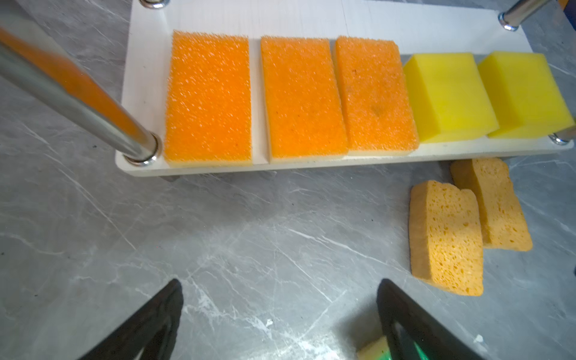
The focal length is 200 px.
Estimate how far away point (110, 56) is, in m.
0.260
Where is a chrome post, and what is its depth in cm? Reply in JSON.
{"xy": [105, 116], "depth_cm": 11.9}
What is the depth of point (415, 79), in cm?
20.9
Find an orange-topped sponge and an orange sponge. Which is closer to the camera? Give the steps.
Orange-topped sponge: at (208, 111), depth ≈ 16.8 cm
Orange sponge: at (379, 119), depth ≈ 18.9 cm
Comparison: 16.8 < 18.9
Closer: orange-topped sponge
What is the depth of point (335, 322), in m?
0.220
